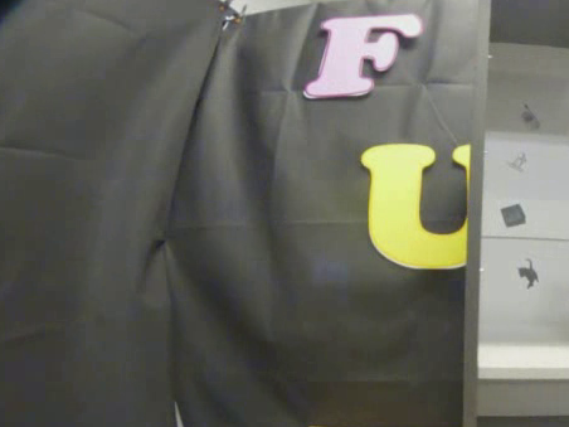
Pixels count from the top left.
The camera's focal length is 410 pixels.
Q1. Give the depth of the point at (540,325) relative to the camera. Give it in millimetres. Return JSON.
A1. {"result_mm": 549}

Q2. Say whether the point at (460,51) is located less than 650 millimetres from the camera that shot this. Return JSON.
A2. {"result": false}

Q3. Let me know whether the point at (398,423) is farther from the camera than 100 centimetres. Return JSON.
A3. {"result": false}

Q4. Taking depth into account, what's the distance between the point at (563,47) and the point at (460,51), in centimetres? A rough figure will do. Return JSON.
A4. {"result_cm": 37}

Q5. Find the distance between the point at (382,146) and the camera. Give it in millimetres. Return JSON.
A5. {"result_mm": 925}

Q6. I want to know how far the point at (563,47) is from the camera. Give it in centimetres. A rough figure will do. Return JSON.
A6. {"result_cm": 62}

